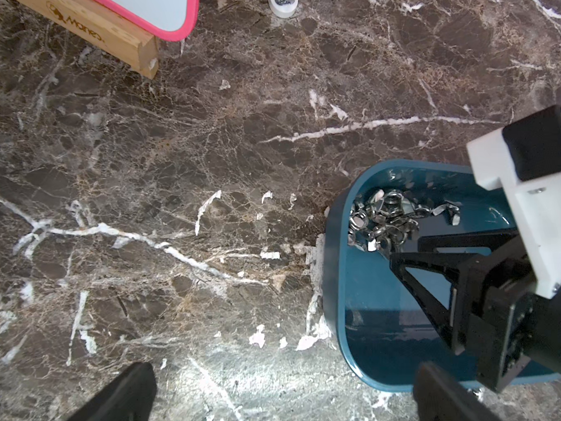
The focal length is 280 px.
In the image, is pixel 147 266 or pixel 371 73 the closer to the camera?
pixel 147 266

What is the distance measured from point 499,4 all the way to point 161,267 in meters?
0.454

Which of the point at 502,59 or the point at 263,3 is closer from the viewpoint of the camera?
the point at 263,3

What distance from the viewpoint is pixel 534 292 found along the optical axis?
0.494 feet

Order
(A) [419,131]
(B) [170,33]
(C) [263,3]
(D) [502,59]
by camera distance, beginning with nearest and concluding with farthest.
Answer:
(B) [170,33]
(C) [263,3]
(A) [419,131]
(D) [502,59]

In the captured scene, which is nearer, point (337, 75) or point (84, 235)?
point (84, 235)

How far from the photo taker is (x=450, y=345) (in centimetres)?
17.4

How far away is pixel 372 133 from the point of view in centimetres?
28.3

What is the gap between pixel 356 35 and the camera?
28.7cm

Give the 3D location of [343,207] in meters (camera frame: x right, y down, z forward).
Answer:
(0.046, -0.002, 0.203)

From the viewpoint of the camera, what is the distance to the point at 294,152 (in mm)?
265

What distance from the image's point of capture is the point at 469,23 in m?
0.317

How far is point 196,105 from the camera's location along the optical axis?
0.250m

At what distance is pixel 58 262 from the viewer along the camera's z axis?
0.220m

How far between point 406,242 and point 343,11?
0.741ft

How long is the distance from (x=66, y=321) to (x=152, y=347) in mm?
68

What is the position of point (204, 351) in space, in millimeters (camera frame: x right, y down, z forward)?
(-66, 114, 237)

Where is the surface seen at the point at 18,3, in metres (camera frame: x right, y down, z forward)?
(-0.208, -0.154, 0.227)

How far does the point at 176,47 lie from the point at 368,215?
0.737 ft

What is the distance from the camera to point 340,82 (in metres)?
0.279

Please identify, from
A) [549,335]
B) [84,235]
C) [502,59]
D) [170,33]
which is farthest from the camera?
[502,59]

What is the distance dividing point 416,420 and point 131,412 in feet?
0.985

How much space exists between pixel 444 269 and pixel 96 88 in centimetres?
30.3
